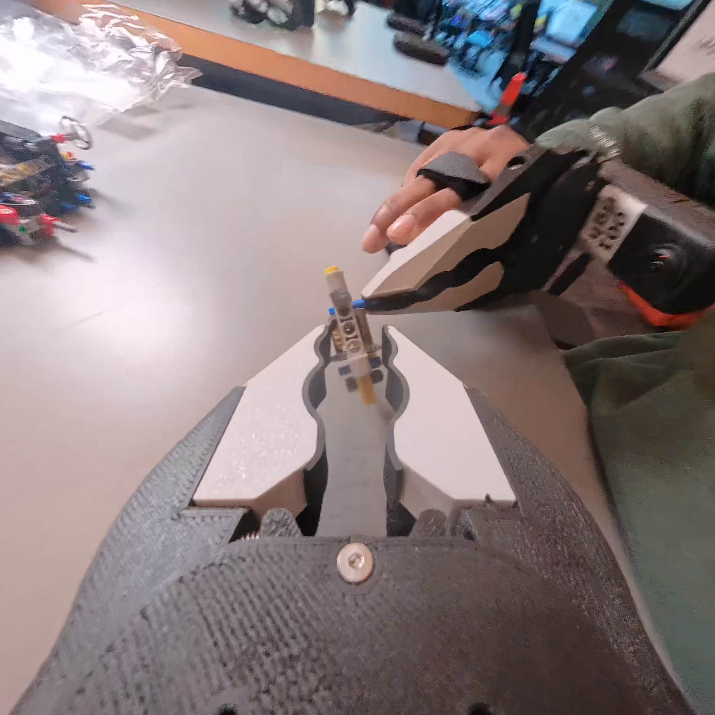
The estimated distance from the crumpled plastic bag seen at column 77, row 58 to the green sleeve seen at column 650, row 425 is 63.5 cm.
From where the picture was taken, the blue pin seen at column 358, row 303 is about 15.5 cm away.
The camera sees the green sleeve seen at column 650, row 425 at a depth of 18.6 cm.
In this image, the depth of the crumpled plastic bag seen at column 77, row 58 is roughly 33.3 cm.
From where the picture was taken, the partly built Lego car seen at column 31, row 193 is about 23.2 cm away.
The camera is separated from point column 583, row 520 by 6.0 cm.
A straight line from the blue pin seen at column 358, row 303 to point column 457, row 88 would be 67.4 cm long.
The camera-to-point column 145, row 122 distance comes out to 36.8 cm.
